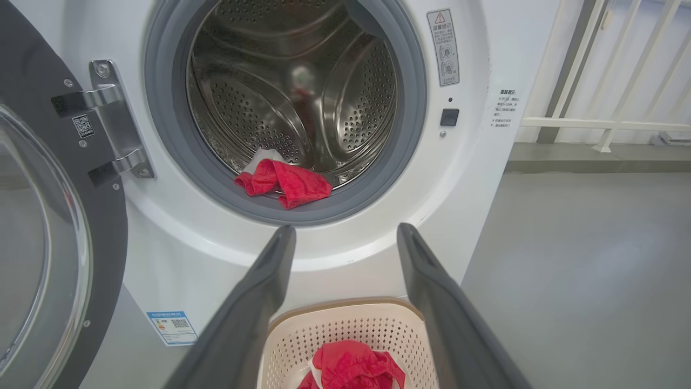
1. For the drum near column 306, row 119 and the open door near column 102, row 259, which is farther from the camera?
I'd go with the drum.
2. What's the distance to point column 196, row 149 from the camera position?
Somewhere near 35.9 centimetres.
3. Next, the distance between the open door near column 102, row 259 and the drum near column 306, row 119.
Straight line: 31.4 centimetres.
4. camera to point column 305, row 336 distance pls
The depth is 50.4 centimetres.
